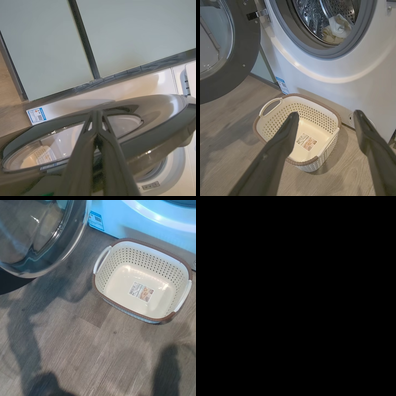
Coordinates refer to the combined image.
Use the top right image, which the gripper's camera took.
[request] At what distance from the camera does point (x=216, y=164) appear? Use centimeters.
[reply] Estimated at 61.7 cm.
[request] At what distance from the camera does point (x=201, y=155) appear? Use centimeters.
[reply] Estimated at 67.8 cm.
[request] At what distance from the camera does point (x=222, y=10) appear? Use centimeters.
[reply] Estimated at 39.6 cm.
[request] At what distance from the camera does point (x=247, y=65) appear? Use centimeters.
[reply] Estimated at 51.6 cm.
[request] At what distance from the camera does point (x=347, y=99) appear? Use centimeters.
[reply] Estimated at 42.6 cm.
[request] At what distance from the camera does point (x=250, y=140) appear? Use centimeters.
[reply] Estimated at 65.8 cm.
